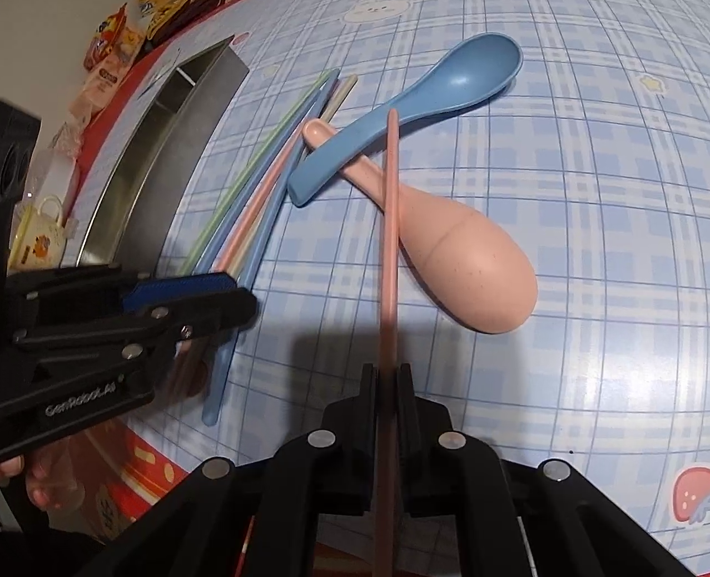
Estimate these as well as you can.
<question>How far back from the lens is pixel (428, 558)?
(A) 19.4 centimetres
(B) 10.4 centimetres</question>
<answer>B</answer>
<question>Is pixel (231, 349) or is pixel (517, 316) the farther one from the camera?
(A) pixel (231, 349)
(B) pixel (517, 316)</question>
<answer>A</answer>
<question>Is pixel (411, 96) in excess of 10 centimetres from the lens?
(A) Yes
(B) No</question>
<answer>A</answer>
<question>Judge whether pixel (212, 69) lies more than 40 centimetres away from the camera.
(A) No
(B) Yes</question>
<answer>A</answer>
